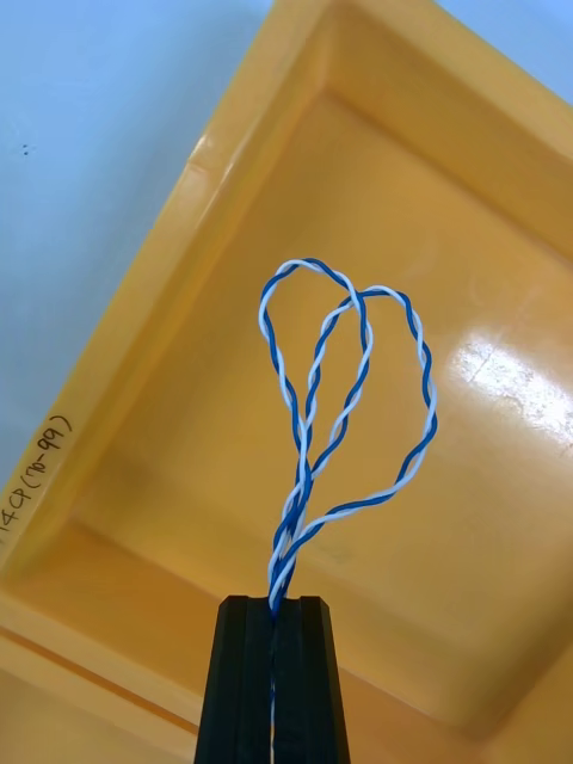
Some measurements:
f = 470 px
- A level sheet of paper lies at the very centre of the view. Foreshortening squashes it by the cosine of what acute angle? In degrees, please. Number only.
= 11
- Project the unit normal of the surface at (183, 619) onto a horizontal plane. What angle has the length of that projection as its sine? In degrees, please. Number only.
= 88
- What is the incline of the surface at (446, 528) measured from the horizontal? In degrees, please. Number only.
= 1
